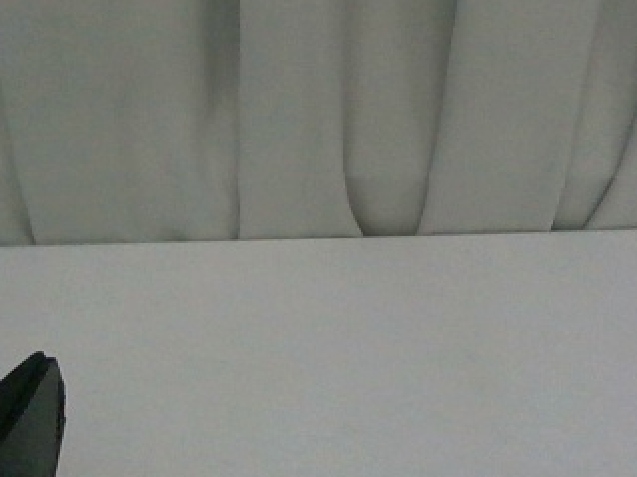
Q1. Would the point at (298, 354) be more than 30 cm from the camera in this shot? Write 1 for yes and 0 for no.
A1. 1

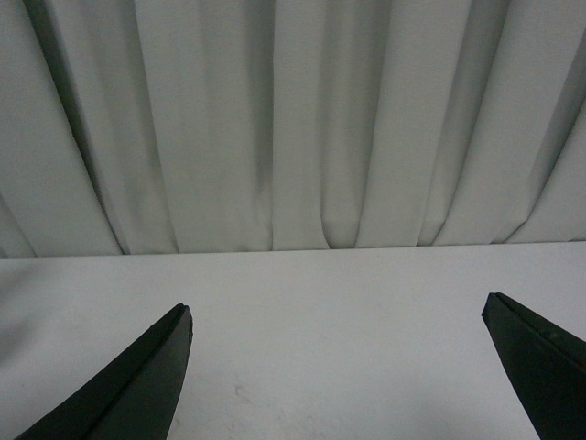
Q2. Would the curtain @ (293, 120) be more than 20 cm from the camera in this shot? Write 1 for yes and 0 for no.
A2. 1

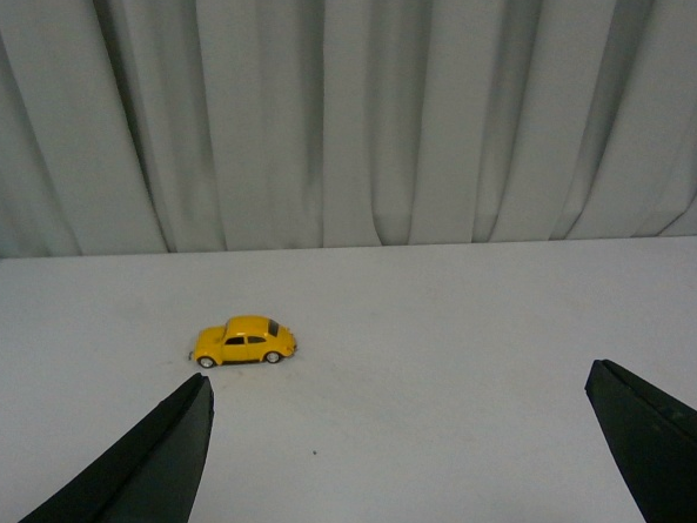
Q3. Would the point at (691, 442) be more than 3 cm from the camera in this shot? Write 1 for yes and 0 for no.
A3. 1

